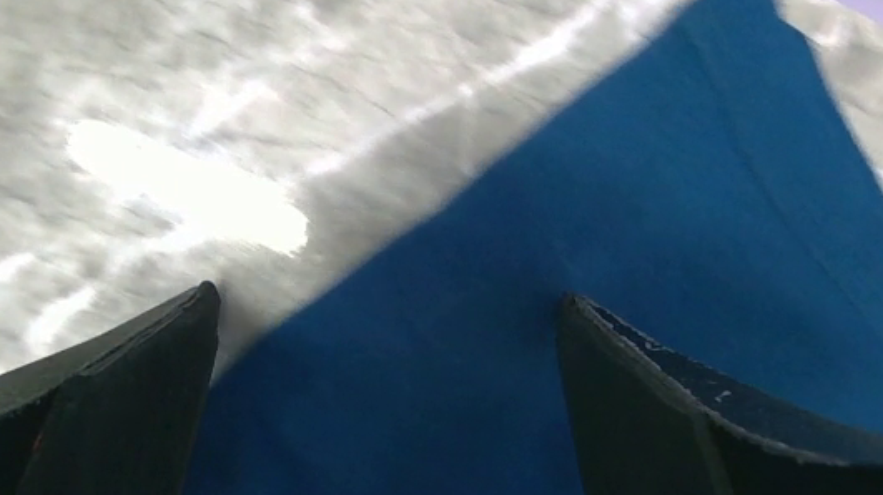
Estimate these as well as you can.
Prompt: How far is the blue t-shirt located at x=631, y=241 from the end of the gripper fingers? Tell me briefly.
Response: Close to 6.3 cm.

